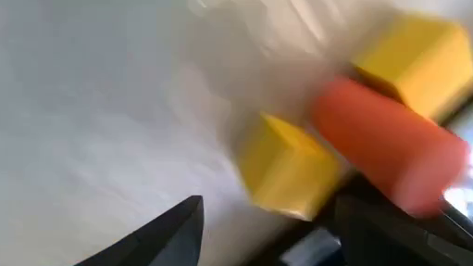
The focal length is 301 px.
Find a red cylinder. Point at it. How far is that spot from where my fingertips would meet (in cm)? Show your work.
Where the fingertips would meet: at (271, 212), depth ≈ 10.9 cm
Red cylinder: at (389, 145), depth ≈ 10.8 cm
Ahead = object depth - fingertip depth = 10.8 - 10.9 = -0.1 cm
Right of the fingertips ≈ 4.2 cm
Down from the fingertips ≈ -2.4 cm
Straight-line distance = √(ahead² + right² + down²) = √((-0.1)² + 4.2² + (-2.4)²) = 4.8 cm
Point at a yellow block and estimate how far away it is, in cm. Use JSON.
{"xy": [287, 169], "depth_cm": 12.3}
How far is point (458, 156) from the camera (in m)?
0.100
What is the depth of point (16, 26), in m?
0.098
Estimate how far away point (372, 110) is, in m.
0.118
